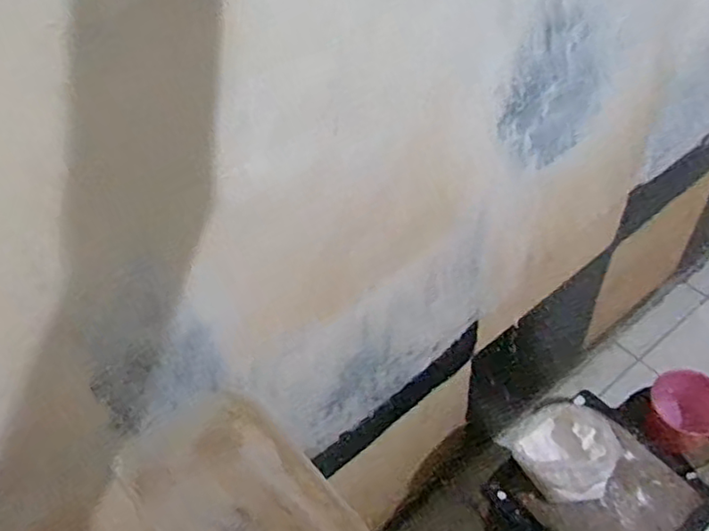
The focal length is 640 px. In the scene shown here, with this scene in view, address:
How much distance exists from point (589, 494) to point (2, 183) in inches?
37.83

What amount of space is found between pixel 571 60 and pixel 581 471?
0.66 m

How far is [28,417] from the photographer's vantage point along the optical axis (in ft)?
1.78

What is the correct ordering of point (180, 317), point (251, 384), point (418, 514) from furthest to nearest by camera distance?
point (418, 514)
point (251, 384)
point (180, 317)

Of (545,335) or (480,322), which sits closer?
(480,322)

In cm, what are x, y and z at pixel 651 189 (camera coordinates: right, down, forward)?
(56.5, -14.5, 121.8)

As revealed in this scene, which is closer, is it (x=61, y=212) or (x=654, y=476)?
(x=61, y=212)

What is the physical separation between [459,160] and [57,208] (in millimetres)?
447

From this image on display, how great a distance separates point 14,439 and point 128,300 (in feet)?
0.53

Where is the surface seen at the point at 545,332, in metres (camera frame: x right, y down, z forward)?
(0.458, 0.162, 1.536)

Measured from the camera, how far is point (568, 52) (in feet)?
2.45

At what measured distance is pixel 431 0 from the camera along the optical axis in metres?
0.58

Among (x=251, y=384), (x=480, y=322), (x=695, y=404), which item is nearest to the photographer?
(x=251, y=384)

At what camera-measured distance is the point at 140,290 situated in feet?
1.71

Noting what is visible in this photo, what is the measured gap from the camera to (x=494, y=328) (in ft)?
3.55

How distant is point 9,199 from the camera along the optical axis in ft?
1.40

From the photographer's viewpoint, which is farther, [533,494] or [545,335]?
[545,335]

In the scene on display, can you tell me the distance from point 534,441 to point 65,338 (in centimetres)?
83.9

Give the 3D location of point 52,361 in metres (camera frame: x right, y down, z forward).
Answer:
(-0.247, 0.078, 0.524)

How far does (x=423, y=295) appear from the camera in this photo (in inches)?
34.54

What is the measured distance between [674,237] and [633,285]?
17.5 cm

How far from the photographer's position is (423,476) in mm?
1392

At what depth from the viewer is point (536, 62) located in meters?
0.72
